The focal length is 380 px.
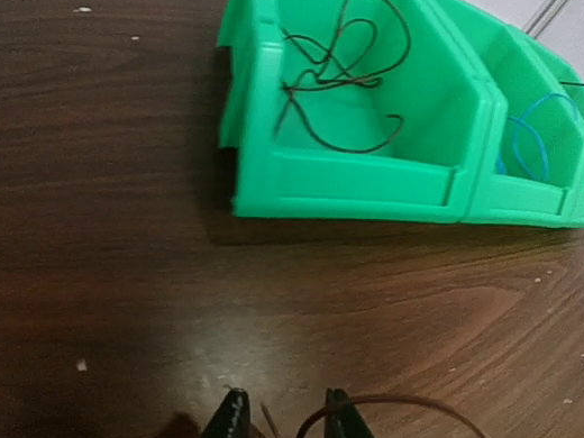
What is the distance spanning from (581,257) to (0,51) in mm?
480

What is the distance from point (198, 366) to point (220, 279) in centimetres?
3.9

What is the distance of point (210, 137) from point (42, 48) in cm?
13.1

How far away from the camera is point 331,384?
15.2 centimetres

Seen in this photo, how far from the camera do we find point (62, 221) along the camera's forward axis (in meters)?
0.145

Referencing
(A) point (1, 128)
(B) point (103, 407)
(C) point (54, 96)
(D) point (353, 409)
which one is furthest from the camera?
(C) point (54, 96)

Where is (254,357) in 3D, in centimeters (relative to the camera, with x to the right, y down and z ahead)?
(-1.5, 5.7, 14.7)

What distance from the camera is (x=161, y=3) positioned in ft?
0.805

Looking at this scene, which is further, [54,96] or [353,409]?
[54,96]

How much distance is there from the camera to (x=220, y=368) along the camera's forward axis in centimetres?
14.0

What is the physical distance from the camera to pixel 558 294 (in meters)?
0.235

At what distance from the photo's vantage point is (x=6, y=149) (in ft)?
0.489

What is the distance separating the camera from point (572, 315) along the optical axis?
0.231 meters

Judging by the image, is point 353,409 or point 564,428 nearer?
point 353,409

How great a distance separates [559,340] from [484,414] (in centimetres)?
10.0

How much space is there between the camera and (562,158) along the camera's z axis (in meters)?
0.226

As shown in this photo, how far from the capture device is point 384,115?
24.1 cm

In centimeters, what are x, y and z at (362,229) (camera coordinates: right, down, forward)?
(3.7, 0.6, 19.9)

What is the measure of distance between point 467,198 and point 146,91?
0.609 feet

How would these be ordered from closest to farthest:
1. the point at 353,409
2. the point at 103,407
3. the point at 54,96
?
the point at 353,409, the point at 103,407, the point at 54,96

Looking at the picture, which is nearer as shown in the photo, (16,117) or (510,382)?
(16,117)

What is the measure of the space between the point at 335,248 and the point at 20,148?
16.7 centimetres

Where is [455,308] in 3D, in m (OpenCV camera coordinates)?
(0.091, 0.050, 0.195)
